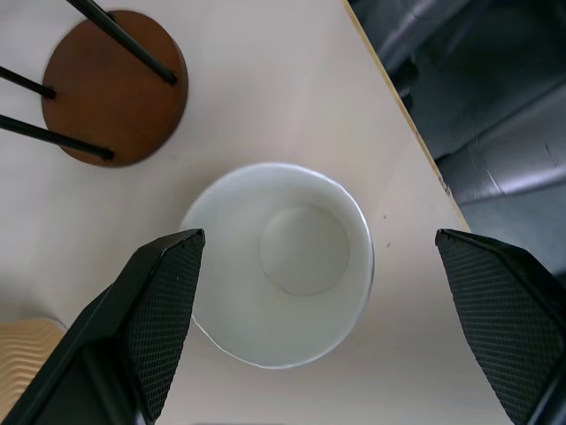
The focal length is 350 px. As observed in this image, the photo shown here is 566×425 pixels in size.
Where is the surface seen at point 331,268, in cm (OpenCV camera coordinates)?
(2.8, 3.3, 20.9)

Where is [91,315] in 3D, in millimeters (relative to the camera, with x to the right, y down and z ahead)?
(-34, 18, 61)

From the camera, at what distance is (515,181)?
1.249 ft

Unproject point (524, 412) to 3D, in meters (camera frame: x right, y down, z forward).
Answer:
(0.047, 0.039, 0.067)

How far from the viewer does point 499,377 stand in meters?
0.075

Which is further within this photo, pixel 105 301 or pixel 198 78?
pixel 198 78

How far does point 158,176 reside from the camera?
0.233m

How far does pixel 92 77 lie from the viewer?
0.234 meters

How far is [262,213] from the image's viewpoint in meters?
0.205

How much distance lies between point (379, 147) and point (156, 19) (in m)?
0.173

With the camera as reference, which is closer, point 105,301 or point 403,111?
point 105,301

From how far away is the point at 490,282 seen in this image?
0.078 meters

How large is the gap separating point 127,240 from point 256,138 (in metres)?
0.111

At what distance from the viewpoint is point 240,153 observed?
224 mm

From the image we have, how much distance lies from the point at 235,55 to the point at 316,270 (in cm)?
14.7

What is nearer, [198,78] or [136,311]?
[136,311]

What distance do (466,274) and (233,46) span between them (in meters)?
0.201

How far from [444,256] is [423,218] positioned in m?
0.109

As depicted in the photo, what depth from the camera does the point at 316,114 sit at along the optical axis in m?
0.216

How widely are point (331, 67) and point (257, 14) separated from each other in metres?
0.060

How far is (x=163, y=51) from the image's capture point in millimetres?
224
